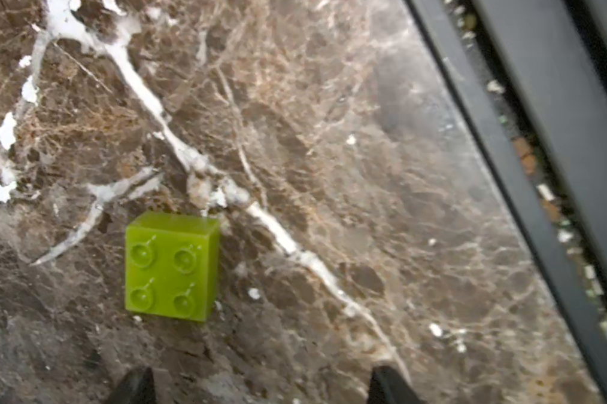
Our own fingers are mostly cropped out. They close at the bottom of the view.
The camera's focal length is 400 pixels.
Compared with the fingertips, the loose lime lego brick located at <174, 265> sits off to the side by 2.9 cm left.
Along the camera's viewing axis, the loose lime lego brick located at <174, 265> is 14.4 cm out.
